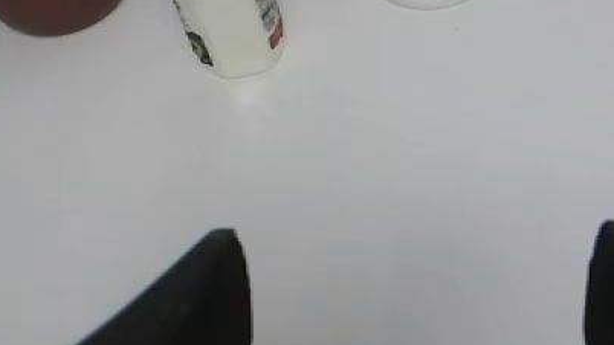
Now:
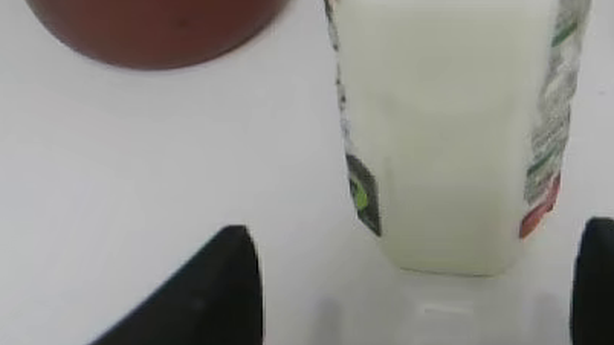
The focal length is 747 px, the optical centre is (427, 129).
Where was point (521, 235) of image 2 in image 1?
[272, 47]
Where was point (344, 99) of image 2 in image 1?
[179, 7]
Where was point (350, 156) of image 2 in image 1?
[188, 32]
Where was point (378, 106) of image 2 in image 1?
[193, 4]
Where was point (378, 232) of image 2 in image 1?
[211, 64]
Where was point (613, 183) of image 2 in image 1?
[312, 22]
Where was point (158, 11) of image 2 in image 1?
[70, 1]
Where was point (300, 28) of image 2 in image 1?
out of view
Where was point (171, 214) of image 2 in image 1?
[114, 90]
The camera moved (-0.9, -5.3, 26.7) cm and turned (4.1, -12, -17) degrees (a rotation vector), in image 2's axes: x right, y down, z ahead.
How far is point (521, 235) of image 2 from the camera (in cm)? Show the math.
In image 1: (272, 47)
Lens distortion: small
With the camera's turn undone = (272, 47) rotated by (-4.1, 12, 17) degrees = (451, 83)
Disparity in y = 83 − 235 = -152 px
Pixels from centre = 83 − 129 = -46 px
Depth = (focal length × move down − pixels from centre × move ahead) / disparity = (747 × (-5.3) − (-46) × 26.7) / (-152) = (-3959.1 − (-1228.2)) / (-152) = -2730.9 / (-152) = 18.0 cm
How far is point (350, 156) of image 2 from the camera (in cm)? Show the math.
In image 1: (188, 32)
Lens distortion: small
With the camera's turn undone = (188, 32) rotated by (-4.1, 12, 17) degrees = (380, 48)
Disparity in y = 48 − 156 = -108 px
Pixels from centre = 48 − 129 = -81 px
Depth = (focal length × move down − pixels from centre × move ahead) / disparity = (747 × (-5.3) − (-81) × 26.7) / (-108) = (-3959.1 − (-2162.7)) / (-108) = -1796.4 / (-108) = 16.6 cm
